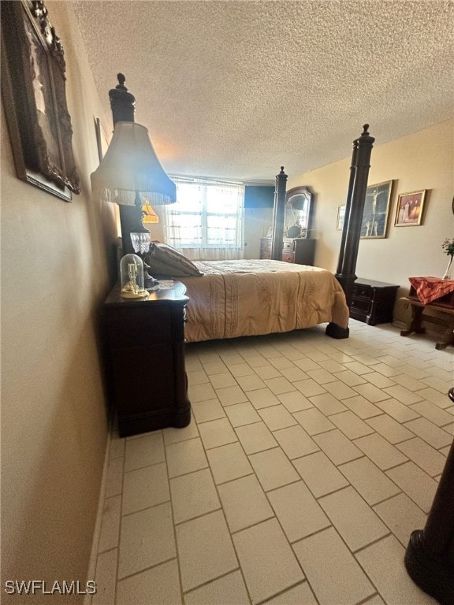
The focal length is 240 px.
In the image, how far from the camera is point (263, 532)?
94 cm

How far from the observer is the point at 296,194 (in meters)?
5.14

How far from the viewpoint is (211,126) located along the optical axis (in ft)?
9.64

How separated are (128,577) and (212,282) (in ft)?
6.03

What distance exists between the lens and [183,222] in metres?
5.47

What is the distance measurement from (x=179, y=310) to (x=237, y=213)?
5.09 meters

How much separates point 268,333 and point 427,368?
1446mm

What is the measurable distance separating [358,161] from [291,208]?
3.06 metres

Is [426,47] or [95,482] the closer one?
[95,482]

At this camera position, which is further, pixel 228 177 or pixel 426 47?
pixel 228 177

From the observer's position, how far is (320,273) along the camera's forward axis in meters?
2.66

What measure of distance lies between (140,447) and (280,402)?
0.93 metres

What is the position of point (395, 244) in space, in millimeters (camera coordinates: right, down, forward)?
(2283, -786, 3291)

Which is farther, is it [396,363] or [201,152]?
[201,152]

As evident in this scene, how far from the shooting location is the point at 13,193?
50 centimetres

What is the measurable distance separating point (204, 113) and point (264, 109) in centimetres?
64

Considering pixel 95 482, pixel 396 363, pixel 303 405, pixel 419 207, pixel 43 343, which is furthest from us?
pixel 419 207

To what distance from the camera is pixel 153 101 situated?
240cm

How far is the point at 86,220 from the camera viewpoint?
1.23 metres

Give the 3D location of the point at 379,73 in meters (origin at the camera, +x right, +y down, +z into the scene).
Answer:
(1.24, -1.87, 1.98)

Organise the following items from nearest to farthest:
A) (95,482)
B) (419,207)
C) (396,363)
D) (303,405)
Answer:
(95,482)
(303,405)
(396,363)
(419,207)

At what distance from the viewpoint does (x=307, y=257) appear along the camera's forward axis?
4.89 meters

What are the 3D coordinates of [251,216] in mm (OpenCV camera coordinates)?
(596, -2139, 6012)
